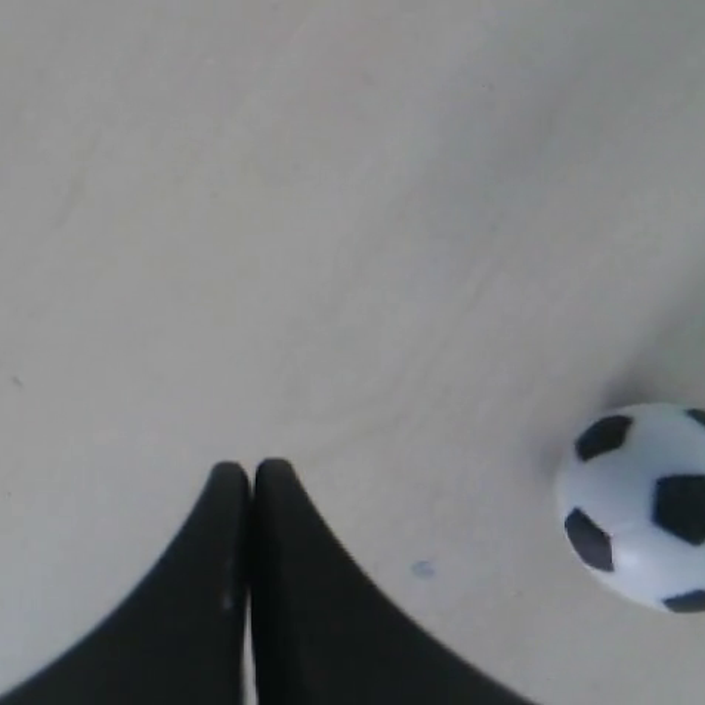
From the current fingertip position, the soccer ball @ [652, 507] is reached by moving 63 mm to the right, 4 mm up and 4 mm back.
